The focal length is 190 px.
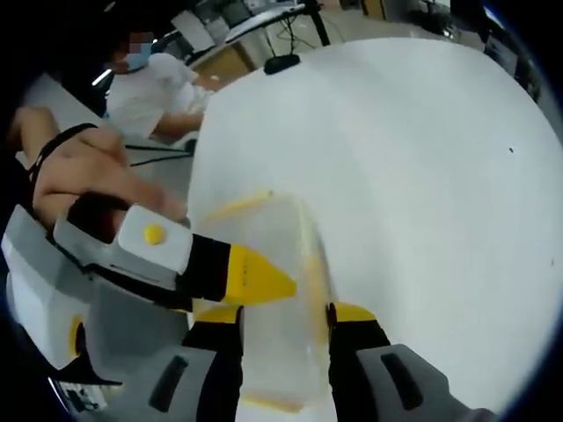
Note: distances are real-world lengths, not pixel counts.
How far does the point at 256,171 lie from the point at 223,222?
0.291 feet

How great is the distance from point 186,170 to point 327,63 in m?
0.407

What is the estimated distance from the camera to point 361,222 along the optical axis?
7.37 inches

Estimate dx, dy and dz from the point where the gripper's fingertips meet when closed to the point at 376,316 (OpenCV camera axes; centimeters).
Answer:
(7.9, 4.4, 2.2)

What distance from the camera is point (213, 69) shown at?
4.197ft

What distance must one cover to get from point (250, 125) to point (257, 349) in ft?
1.174

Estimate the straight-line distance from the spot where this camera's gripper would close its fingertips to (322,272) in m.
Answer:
0.064

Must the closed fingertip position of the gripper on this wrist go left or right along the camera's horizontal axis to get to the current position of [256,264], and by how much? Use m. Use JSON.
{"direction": "left", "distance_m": 0.025}

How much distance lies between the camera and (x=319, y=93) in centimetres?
28.3

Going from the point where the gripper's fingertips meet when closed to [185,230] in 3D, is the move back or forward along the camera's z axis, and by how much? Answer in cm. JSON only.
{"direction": "back", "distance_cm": 5.4}

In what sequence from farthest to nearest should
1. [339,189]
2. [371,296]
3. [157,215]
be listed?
1. [339,189]
2. [371,296]
3. [157,215]

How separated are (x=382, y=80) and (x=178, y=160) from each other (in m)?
0.447

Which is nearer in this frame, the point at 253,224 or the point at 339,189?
the point at 339,189

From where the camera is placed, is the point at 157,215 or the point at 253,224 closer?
the point at 157,215

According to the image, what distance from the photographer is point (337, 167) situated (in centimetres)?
22.0

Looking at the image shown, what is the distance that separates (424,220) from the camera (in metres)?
0.160

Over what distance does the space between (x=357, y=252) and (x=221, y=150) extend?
29.0 cm

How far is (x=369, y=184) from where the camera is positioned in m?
0.198

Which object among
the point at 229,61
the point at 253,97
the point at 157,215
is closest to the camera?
the point at 157,215

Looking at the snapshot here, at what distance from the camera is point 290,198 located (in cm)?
22.8

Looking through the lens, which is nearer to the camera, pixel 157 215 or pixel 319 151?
pixel 157 215

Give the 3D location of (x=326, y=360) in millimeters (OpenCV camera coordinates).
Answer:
(45, 152, 151)

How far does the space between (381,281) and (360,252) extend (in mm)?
38

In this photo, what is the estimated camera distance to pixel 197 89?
643 mm

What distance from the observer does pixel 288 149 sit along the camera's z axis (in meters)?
0.259

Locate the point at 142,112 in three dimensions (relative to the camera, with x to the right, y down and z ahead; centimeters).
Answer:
(-54.0, -39.6, 47.1)

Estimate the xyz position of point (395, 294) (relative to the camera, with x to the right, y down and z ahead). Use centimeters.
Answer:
(10.9, 7.6, 15.0)
